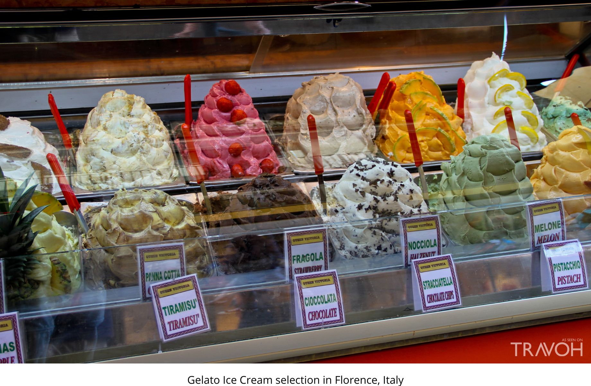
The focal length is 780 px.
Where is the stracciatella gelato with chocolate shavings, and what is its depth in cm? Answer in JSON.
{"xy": [370, 207], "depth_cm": 156.2}
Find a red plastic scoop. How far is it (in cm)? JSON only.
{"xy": [317, 160], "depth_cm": 176.5}
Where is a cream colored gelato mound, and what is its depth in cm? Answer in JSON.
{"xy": [135, 230], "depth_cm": 145.8}
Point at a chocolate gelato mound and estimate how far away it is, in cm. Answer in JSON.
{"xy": [258, 218], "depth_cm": 152.7}
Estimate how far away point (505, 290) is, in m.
1.536
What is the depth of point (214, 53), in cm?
197.2
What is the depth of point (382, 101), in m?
2.092
